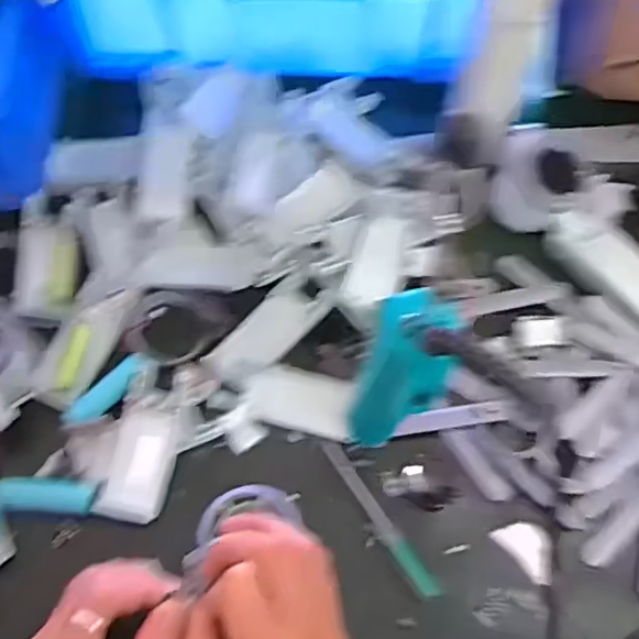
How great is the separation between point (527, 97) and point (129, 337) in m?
0.408

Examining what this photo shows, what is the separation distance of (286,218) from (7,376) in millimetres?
235

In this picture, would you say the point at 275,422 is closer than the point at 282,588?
No

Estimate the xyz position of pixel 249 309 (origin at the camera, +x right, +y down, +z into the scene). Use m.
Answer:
(-0.053, -0.007, 0.531)

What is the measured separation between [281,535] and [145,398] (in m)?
0.155

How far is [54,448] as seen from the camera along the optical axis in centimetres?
47.6

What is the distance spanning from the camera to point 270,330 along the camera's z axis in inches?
20.68

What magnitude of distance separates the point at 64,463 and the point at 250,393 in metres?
0.136

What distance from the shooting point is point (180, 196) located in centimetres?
58.2

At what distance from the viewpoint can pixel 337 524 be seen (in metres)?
0.465

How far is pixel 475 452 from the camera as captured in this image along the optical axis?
1.573 feet

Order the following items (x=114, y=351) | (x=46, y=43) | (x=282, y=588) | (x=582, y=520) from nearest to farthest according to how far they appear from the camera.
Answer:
(x=282, y=588) → (x=582, y=520) → (x=114, y=351) → (x=46, y=43)

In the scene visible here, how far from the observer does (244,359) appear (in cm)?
51.3

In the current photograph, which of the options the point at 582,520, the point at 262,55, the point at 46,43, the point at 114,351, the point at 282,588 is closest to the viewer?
the point at 282,588

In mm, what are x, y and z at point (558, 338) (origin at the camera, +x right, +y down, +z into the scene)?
(173, 14, 522)

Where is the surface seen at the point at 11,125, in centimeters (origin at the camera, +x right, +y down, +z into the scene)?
(-25.8, -16.2, 59.7)

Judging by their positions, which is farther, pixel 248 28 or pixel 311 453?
pixel 248 28

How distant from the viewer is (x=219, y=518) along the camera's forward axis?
41.5 cm

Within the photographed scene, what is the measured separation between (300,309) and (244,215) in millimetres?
92

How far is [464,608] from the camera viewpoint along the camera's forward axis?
1.436 feet

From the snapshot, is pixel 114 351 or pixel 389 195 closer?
pixel 114 351

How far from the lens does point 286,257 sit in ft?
1.796

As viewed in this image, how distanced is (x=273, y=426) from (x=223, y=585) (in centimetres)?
14.6
